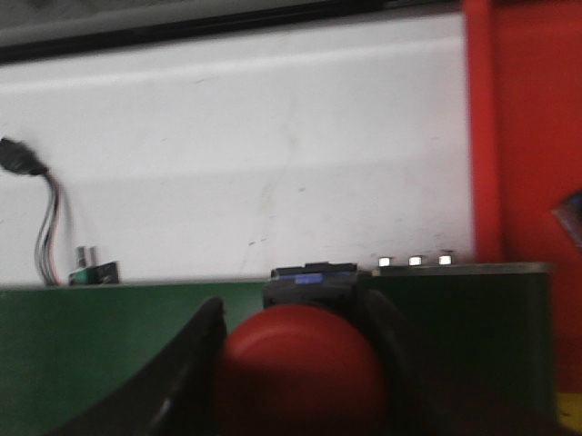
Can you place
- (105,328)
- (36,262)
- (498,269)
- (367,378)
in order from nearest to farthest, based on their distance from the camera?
(367,378), (498,269), (105,328), (36,262)

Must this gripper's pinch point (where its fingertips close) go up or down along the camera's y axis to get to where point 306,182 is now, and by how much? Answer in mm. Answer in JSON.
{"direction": "up", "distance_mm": 49}

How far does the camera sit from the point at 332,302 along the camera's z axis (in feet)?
0.353

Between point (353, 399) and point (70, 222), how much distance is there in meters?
0.294

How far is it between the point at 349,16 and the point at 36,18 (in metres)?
0.202

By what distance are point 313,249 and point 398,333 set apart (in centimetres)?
20.1

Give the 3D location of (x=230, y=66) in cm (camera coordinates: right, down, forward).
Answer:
(-4.1, -10.1, 32.1)

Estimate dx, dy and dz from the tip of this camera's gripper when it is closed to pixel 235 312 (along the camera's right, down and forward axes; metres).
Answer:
(-0.029, 0.019, 0.103)

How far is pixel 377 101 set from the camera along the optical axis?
297 millimetres

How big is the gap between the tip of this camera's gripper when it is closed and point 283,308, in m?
0.027

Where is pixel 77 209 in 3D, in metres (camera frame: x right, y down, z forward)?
(-0.152, 0.001, 0.325)

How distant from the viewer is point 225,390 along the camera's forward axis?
0.087 metres

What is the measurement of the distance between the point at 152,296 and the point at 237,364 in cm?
15.5

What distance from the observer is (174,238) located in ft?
1.010

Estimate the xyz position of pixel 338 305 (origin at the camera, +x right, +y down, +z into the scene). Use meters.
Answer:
(0.012, 0.024, 0.107)

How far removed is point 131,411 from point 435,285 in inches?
6.53

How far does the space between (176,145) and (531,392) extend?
10.03 inches

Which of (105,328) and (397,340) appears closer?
(397,340)

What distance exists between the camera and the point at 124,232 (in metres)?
0.315

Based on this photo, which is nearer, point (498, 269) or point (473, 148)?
point (498, 269)

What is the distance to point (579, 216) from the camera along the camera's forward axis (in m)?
0.240

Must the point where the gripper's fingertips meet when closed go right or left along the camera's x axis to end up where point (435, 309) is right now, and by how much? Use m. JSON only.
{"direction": "right", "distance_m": 0.064}

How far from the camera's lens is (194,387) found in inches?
3.09

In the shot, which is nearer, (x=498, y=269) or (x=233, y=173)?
(x=498, y=269)

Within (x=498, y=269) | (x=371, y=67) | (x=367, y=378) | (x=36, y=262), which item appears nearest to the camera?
(x=367, y=378)

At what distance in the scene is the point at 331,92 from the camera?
0.999ft

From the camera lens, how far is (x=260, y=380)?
8.6 centimetres
